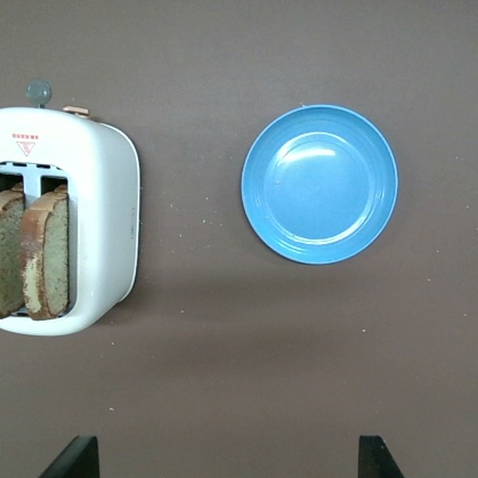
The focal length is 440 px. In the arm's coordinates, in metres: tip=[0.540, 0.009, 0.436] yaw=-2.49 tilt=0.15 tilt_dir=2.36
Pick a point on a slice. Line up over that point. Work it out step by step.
Slice: at (45, 221)
Where the gripper would land: (243, 246)
Gap right in the picture ≈ -0.159 m
Gap up in the picture ≈ 0.062 m
Picture right, in the arm's axes = (cos(yaw), sin(yaw)) = (cos(-2.49), sin(-2.49)) = (-0.795, -0.606)
Picture up, in the arm's axes = (-sin(yaw), cos(yaw)) = (0.606, -0.795)
Move = gap right * picture right + gap up * picture up = -0.159 * (-0.795, -0.606) + 0.062 * (0.606, -0.795) = (0.164, 0.047) m
Target = tip + move = (0.540, 0.009) + (0.164, 0.047) = (0.704, 0.056) m
Length of the move = sqrt(0.164^2 + 0.047^2) = 0.171 m
Lined up already (within 0.02 m)? 0.171 >= 0.02, so no
